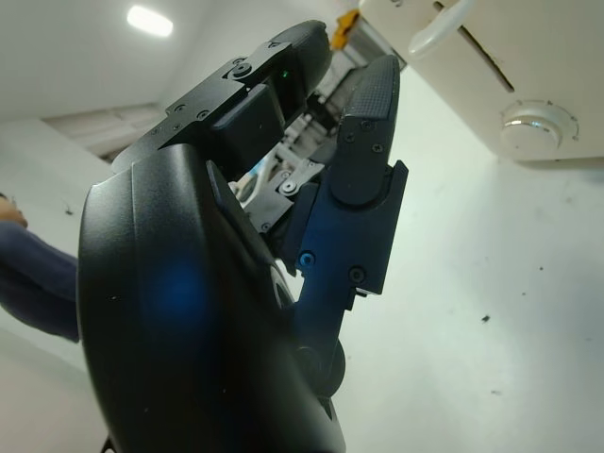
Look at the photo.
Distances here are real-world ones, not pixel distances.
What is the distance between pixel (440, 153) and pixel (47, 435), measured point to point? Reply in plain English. As the crow flies, pixel (440, 153) to pixel (47, 435) is 2446 mm.
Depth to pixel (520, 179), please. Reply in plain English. The estimated depth of pixel (520, 179) from the camera is 198 mm.
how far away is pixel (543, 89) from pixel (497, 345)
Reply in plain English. In the real scene, pixel (497, 345) and pixel (543, 89) are separated by 134 mm, point to point.
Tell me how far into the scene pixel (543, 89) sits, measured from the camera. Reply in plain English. Pixel (543, 89) appears at a camera distance of 137 mm.
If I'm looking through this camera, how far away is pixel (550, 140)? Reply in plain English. Pixel (550, 140) lies at roughly 147 mm from the camera.
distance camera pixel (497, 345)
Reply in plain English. In this image, the depth of pixel (497, 345) is roughly 150 mm.
